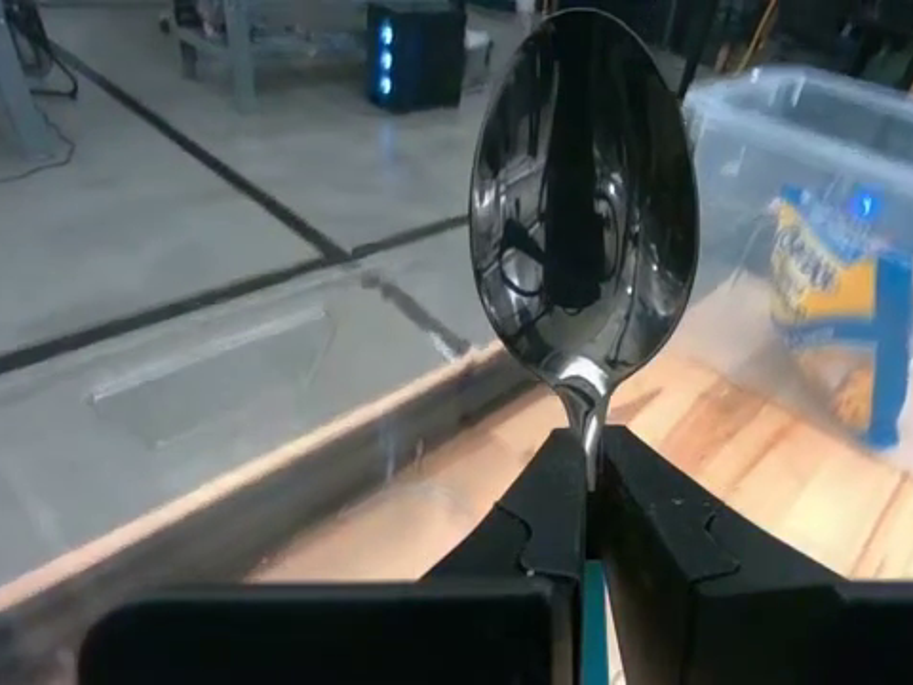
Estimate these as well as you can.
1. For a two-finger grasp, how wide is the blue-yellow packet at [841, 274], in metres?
roughly 0.066m
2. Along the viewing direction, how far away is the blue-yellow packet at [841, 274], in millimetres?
Looks like 306mm.
